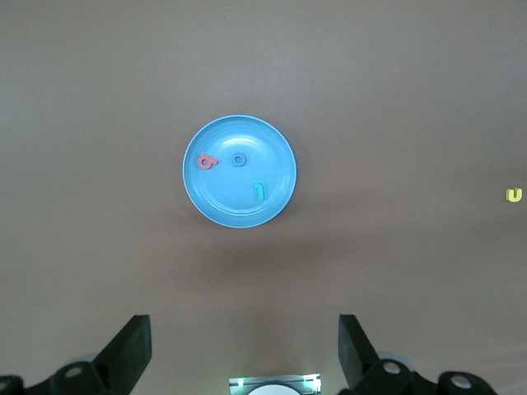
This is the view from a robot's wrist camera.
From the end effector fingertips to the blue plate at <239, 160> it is 427 mm.
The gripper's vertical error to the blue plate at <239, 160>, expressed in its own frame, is 98 mm up.
